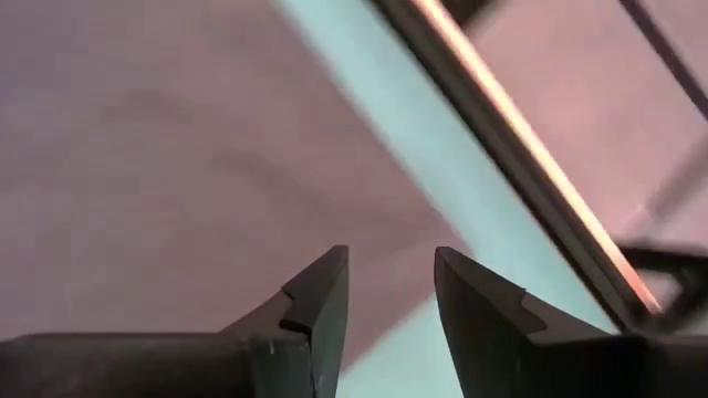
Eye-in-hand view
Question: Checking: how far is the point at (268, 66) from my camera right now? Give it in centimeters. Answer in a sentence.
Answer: In this image, the depth of the point at (268, 66) is roughly 25.8 centimeters.

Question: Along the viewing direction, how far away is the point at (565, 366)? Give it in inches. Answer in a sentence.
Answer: The range from the camera to the point at (565, 366) is 1.9 inches.

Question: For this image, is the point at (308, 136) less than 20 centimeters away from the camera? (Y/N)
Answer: N

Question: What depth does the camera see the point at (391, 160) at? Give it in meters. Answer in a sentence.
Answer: From the lens, the point at (391, 160) is about 0.268 meters away.

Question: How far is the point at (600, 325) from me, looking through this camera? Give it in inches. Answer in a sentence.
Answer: From the viewpoint of this photo, the point at (600, 325) is 11.5 inches away.

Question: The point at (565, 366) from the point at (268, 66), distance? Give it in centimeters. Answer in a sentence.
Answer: The straight-line distance between the point at (565, 366) and the point at (268, 66) is 25.8 centimeters.

